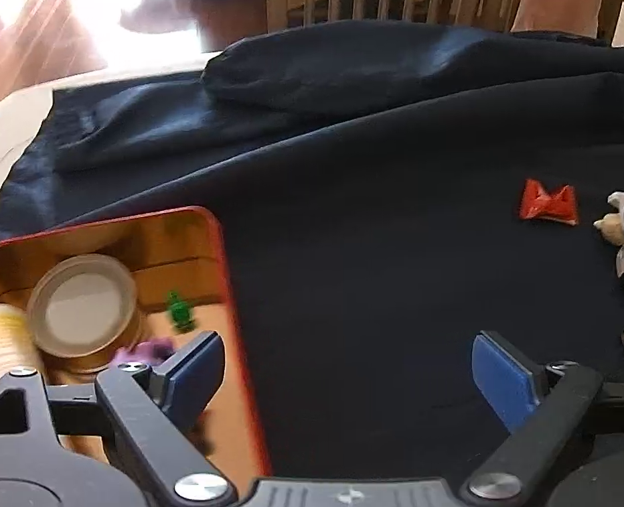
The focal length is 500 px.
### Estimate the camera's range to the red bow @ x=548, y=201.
37.2 cm.

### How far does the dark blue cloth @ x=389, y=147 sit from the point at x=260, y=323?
16.8 cm.

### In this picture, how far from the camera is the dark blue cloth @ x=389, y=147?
38.1 cm.

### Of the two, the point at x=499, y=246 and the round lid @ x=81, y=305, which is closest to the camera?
The round lid @ x=81, y=305.

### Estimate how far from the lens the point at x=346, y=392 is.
29.7 cm.

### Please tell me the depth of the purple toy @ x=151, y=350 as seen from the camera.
25.6 cm.

